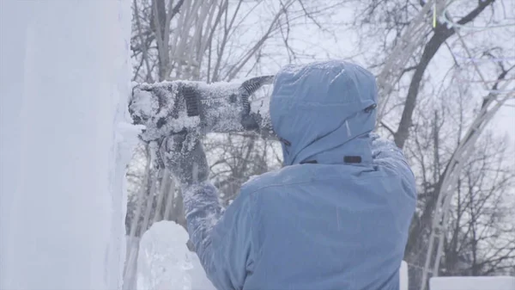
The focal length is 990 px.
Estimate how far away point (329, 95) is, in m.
2.70
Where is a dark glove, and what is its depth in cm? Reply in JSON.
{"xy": [185, 158], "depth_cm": 294.9}
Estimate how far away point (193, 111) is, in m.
2.93
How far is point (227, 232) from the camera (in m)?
2.68
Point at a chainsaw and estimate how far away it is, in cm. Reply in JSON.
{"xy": [199, 108], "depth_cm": 294.1}
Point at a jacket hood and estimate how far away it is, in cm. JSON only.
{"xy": [324, 113], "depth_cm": 270.4}
